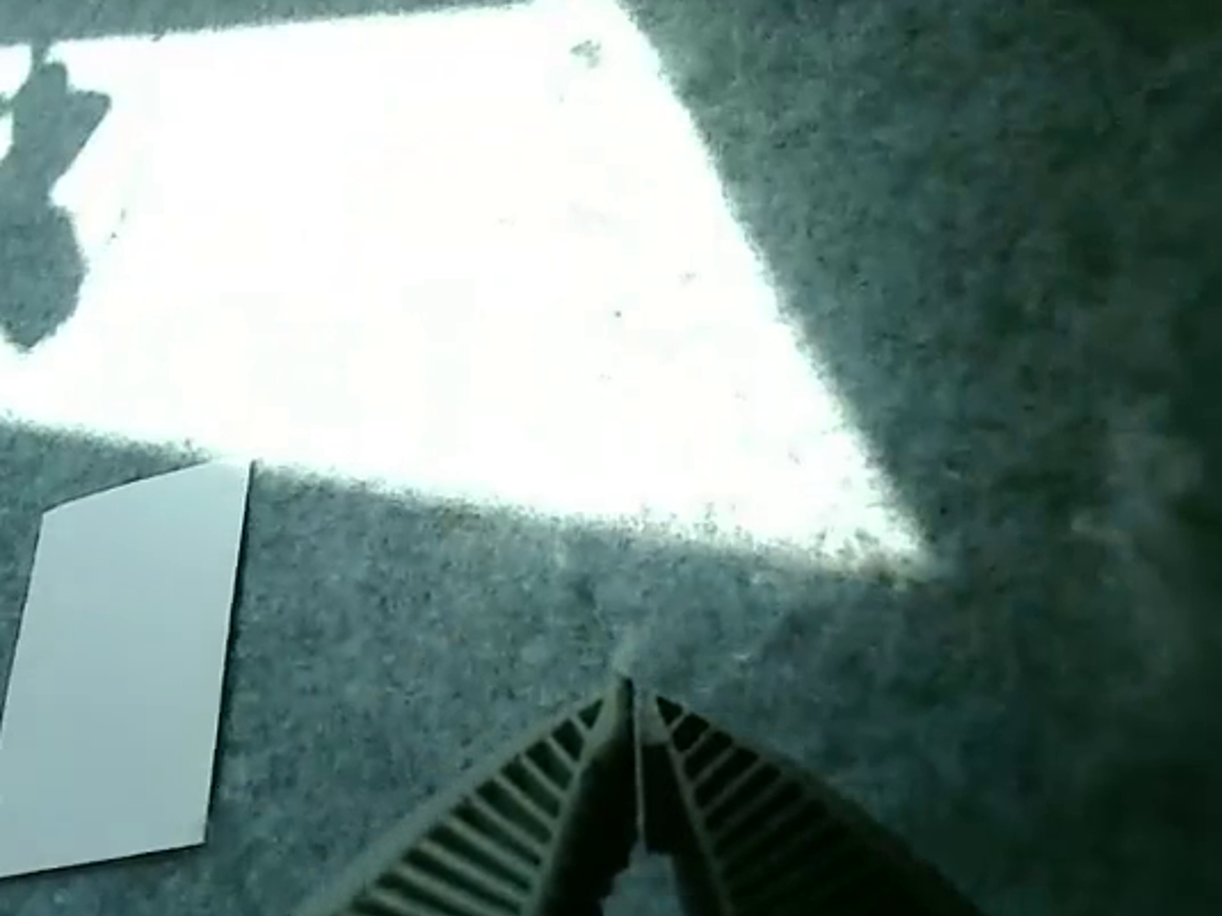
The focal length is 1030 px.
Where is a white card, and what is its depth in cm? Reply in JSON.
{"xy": [124, 665], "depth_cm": 22.7}
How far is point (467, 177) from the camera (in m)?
0.236
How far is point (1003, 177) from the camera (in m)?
0.186
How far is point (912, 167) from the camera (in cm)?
19.4
